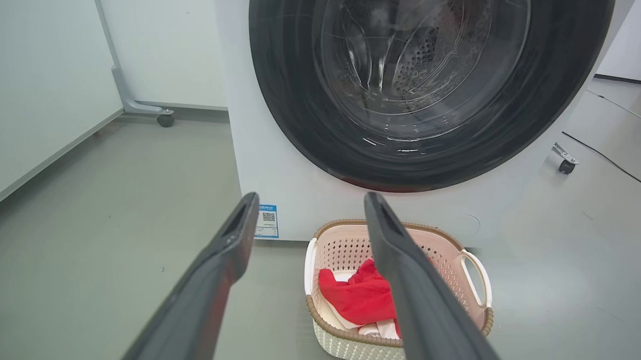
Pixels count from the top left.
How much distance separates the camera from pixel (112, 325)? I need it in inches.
18.9 in.

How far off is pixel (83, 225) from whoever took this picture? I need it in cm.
67.9 cm.

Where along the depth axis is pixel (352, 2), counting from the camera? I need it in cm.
39.5 cm.

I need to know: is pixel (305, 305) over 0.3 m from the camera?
Yes.

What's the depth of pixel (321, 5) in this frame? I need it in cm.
37.9 cm.

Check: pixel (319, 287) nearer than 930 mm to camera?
Yes.

